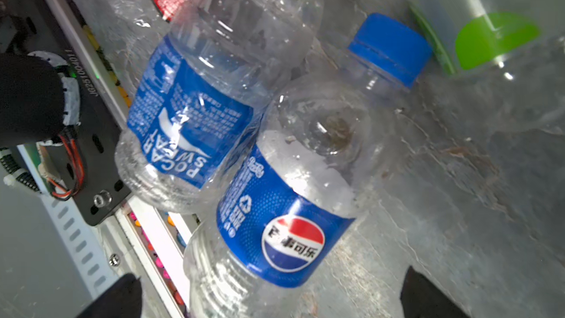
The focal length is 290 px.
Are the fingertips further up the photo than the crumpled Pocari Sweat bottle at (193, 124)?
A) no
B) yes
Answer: A
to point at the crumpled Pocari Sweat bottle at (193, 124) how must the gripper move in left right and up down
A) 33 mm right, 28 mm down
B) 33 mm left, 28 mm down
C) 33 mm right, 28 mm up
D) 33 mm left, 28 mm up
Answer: D
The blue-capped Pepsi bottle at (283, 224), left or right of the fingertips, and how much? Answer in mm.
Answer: 6 mm right
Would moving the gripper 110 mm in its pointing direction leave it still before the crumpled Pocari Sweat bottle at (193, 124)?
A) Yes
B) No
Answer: B
